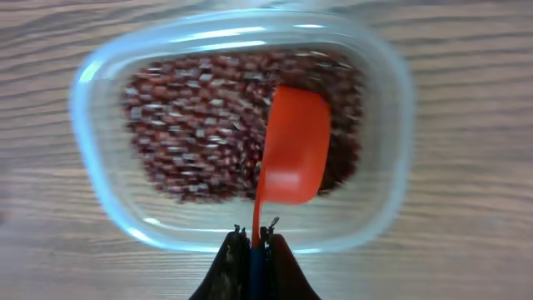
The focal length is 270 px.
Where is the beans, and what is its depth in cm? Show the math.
Position in the image: (191, 125)
Endpoints: (238, 52), (248, 198)
Size in pixels = √((248 − 238)² + (198 − 52)²) = 146 px
Real size ≈ 9.2 cm
Depth = focal length × real size ÷ size in pixels = 270 × 9.2 ÷ 146 = 17.0 cm
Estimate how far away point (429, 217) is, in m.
0.211
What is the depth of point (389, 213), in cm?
21.3
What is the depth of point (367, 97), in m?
0.181
